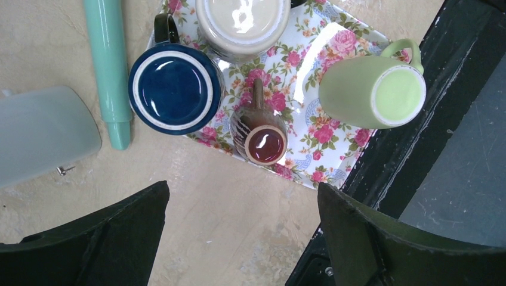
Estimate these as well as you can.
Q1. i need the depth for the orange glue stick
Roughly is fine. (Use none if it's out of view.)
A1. none

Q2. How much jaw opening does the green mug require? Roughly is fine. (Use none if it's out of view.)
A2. 0.11 metres

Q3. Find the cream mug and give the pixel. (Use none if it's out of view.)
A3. (241,24)

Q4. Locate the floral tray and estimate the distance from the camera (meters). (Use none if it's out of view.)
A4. (298,175), 0.35 metres

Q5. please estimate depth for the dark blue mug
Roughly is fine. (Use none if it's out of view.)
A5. Maybe 0.23 metres.

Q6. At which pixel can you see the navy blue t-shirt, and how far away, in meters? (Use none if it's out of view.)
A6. none

